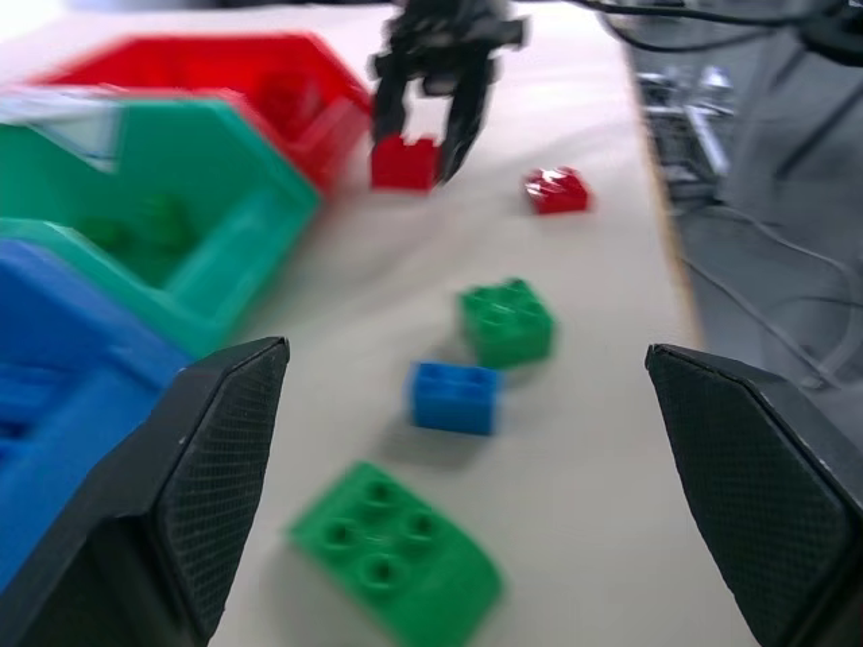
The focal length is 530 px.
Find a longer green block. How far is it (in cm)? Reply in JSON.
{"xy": [184, 229], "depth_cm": 28.6}
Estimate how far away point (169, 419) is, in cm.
6.7
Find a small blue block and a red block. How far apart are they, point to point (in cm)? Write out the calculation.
Small blue block: at (453, 398), depth: about 19.0 cm
Red block: at (556, 192), depth: about 30.6 cm
Difference in the image plane: about 12.1 cm
Depth difference = 30.6 - 19.0 = 11.6 cm
Straight-line distance = sqrt(difference in the image plane^2 + depth difference^2) = sqrt(12.1^2 + 11.6^2) = 16.8 cm
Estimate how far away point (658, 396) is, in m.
0.100
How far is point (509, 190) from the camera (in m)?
0.329
